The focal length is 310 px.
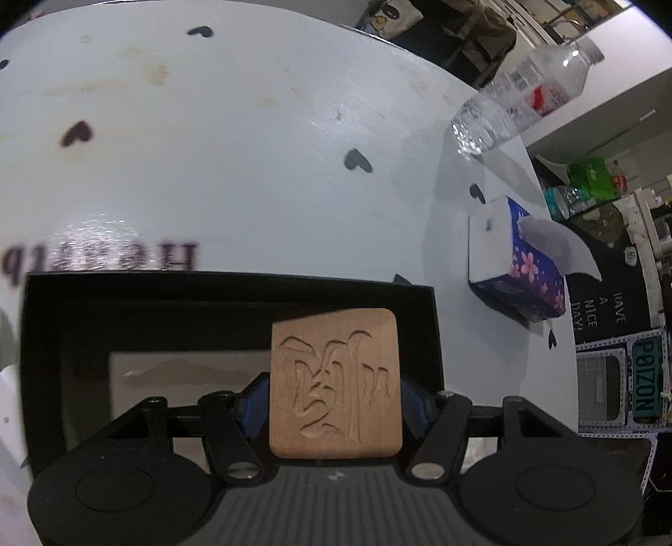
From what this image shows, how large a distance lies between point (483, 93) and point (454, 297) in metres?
0.25

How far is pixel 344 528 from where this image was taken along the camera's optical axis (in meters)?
0.04

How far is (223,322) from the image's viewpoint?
0.572ft

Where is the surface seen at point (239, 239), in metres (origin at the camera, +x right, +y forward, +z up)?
(-0.062, 0.192, 0.043)

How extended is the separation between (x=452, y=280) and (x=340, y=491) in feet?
0.80

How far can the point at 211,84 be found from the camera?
0.20 metres

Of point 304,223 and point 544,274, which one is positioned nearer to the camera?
point 304,223

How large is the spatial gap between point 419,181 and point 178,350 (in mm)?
250

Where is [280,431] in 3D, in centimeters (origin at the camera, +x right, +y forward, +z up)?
(-2.3, 12.0, -5.1)

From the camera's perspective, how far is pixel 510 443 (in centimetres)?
6.8

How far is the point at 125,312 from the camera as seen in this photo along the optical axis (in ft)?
0.49

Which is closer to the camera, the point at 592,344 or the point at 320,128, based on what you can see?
the point at 320,128

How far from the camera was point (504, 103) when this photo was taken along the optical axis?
0.26 metres

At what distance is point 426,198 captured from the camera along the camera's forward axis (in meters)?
0.28

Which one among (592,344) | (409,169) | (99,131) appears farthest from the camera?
(592,344)

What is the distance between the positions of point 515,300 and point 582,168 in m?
1.64

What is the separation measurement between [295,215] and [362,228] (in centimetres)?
5.3

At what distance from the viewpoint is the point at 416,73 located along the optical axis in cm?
33.0

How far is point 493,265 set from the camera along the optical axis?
250mm

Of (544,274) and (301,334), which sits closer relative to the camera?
(301,334)

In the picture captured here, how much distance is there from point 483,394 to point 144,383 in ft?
0.89

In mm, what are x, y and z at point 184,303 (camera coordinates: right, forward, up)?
(-86, 165, 2)

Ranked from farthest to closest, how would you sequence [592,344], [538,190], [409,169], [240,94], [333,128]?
1. [592,344]
2. [538,190]
3. [409,169]
4. [333,128]
5. [240,94]
